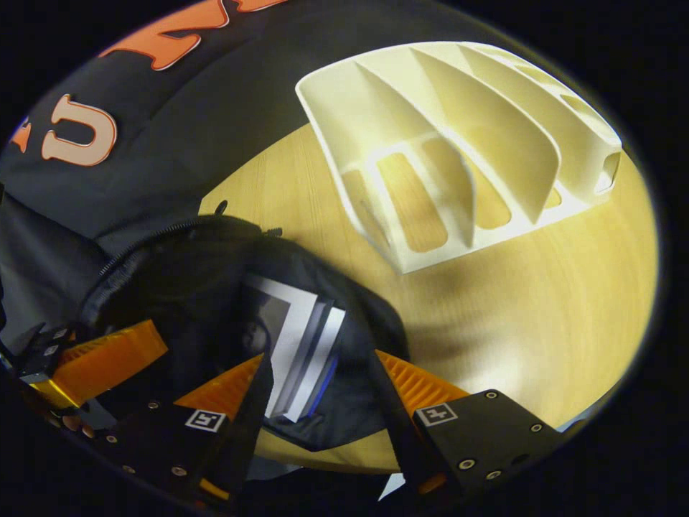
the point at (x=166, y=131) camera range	0.338 meters
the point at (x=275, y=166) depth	0.447 meters
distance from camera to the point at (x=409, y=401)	0.077 meters
